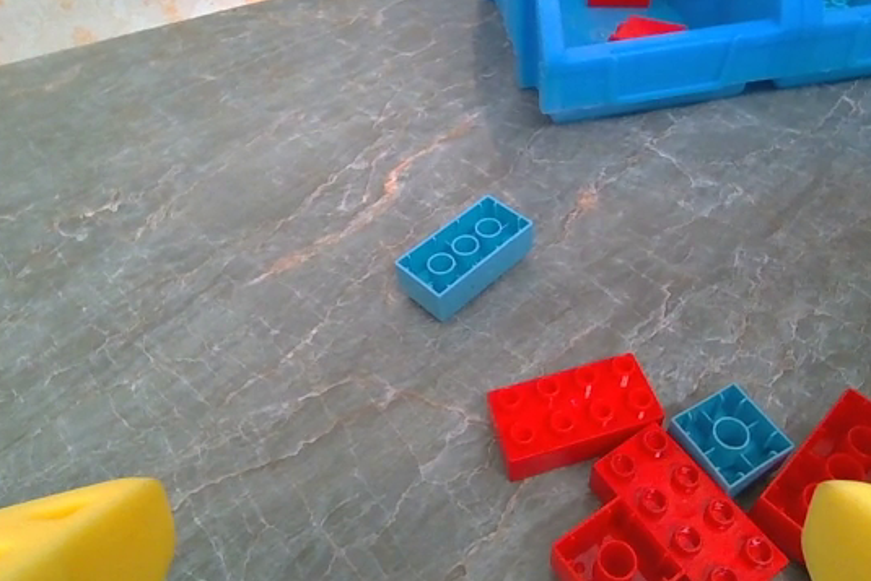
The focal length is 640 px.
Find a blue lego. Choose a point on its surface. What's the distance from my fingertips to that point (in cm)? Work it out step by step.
Where the fingertips would meet: at (486, 510), depth ≈ 9.4 cm
Blue lego: at (451, 267), depth ≈ 30.6 cm
Ahead = object depth - fingertip depth = 30.6 - 9.4 = 21.2 cm
Right of the fingertips ≈ -1.4 cm
Down from the fingertips ≈ -3.7 cm
Straight-line distance = sqrt(ahead^2 + right^2 + down^2) = sqrt(21.2^2 + (-1.4)^2 + (-3.7)^2) = 21.6 cm
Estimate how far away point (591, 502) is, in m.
0.245
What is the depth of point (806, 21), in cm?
36.2
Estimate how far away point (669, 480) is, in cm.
22.9
